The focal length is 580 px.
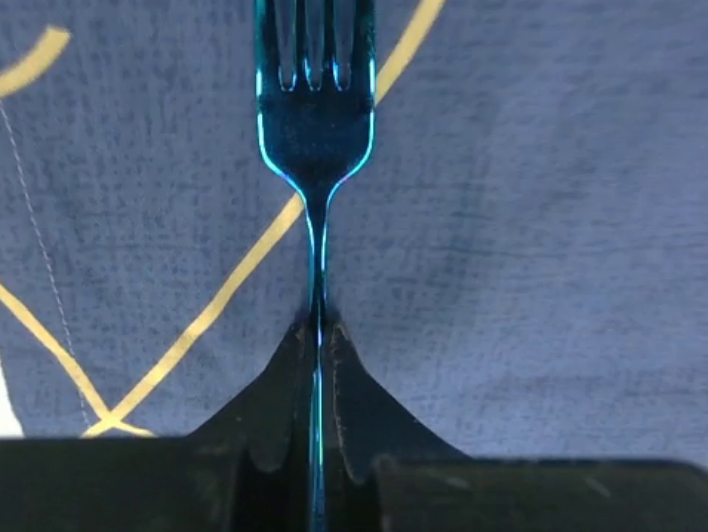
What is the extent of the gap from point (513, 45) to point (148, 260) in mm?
90

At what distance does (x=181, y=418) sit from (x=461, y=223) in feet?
0.303

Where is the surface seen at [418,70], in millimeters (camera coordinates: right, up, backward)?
(13, 38, -115)

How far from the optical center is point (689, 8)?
11.3 cm

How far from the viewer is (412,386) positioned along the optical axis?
6.24 inches

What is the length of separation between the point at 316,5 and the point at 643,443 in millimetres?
152

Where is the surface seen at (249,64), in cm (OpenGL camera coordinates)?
(-2.0, 3.9, -11.0)

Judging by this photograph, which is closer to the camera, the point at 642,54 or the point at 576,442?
the point at 642,54

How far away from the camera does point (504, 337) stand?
15.2 centimetres

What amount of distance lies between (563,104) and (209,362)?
0.103 meters

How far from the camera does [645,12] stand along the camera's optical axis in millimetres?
113

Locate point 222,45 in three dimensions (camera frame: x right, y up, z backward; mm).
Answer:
(-25, 42, -108)

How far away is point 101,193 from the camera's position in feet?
0.399

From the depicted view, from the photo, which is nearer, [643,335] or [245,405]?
[245,405]

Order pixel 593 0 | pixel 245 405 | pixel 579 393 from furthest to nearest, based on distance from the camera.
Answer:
pixel 579 393 → pixel 593 0 → pixel 245 405

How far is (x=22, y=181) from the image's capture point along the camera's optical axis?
11.8cm

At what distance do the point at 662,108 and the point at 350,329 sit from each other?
3.33 inches

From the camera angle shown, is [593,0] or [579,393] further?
[579,393]

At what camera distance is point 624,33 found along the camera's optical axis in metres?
0.114

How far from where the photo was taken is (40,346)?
0.464 ft

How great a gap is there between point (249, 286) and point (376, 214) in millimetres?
35

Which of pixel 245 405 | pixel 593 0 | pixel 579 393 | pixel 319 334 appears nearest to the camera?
pixel 245 405

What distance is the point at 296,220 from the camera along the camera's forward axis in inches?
5.11
